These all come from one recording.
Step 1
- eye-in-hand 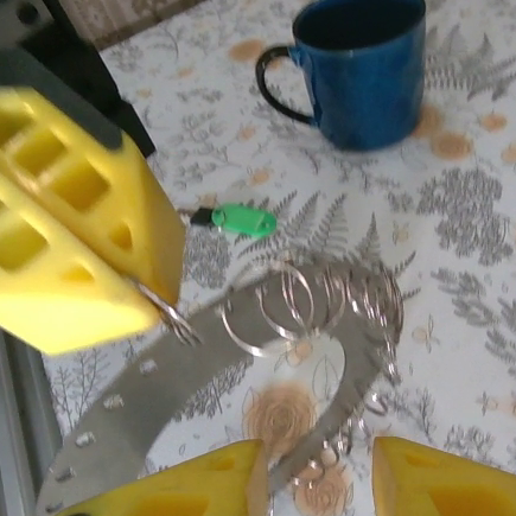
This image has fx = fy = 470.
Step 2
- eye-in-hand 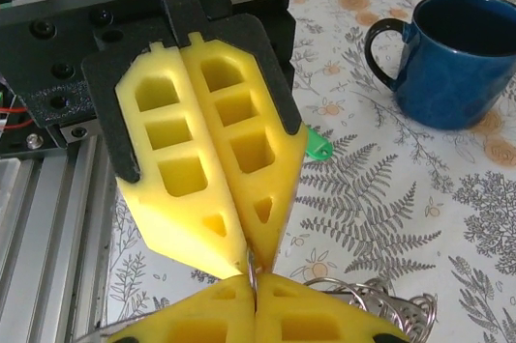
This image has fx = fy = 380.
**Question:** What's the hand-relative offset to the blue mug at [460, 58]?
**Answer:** 5.9in right, 0.7in up and 7.8in forward

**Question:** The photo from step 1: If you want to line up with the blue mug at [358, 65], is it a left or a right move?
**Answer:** right

